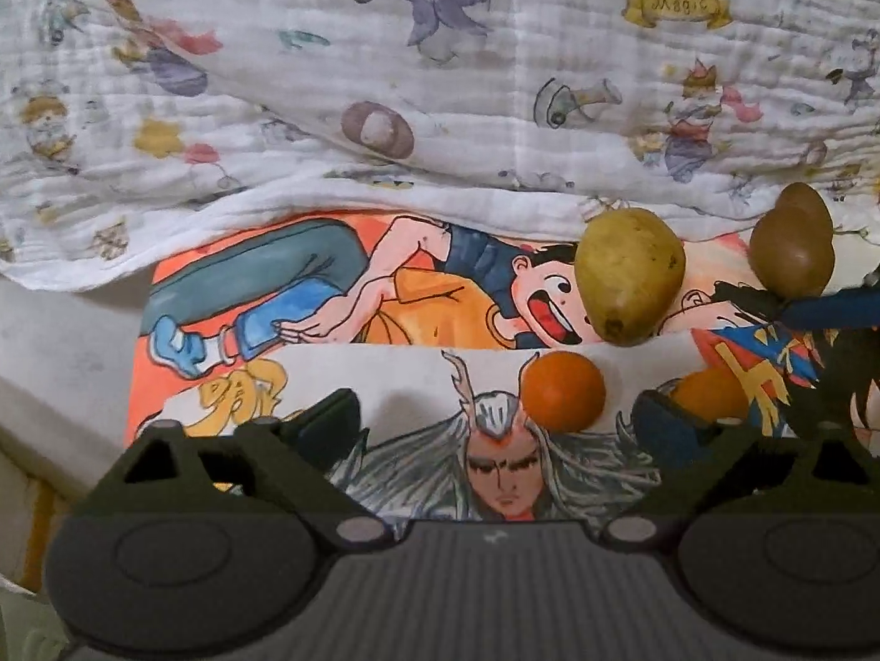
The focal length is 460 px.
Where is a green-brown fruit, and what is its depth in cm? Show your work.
Position in the image: (629, 258)
Edge pixels: (576, 253), (675, 296)
Apparent size = sqrt((675 - 576)**2 + (296 - 253)**2) = 108 px
Physical size ~ 5.2 cm
Depth = focal length * physical size / apparent size = 460 * 5.2 / 108 = 22.1 cm
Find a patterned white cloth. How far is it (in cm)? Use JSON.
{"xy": [230, 39], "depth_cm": 17.6}
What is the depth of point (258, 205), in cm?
22.2
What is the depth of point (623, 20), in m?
0.201
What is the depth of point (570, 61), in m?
0.212
